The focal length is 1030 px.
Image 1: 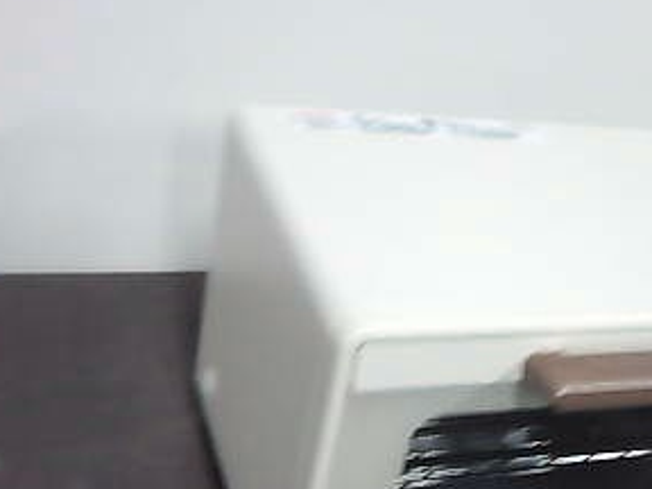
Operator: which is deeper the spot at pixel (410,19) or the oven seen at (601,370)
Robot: spot at pixel (410,19)
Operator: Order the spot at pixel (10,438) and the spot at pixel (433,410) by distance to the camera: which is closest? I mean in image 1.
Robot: spot at pixel (433,410)
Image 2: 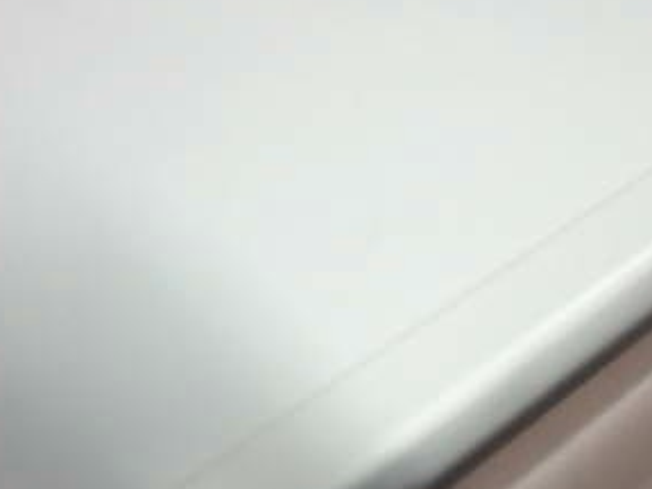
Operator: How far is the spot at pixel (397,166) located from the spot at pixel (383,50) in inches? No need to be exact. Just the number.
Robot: 1
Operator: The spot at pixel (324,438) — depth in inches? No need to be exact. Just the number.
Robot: 5
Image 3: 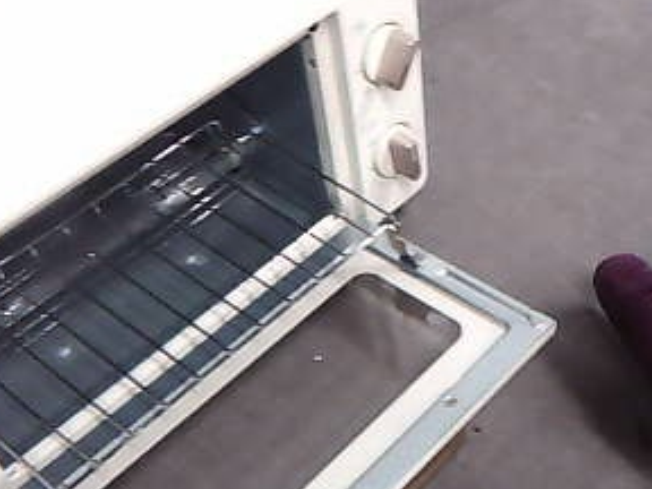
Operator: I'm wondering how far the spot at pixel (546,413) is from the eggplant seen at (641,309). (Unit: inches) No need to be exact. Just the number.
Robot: 3
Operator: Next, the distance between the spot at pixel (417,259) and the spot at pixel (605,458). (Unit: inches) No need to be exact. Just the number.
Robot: 7
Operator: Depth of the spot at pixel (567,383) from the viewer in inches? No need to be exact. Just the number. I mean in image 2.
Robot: 6
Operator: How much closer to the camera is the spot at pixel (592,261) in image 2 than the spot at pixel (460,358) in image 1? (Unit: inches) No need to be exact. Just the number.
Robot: 10
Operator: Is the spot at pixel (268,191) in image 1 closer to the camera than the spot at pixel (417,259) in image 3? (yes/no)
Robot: Yes
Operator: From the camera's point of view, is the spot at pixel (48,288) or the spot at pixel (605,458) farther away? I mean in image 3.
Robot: spot at pixel (48,288)
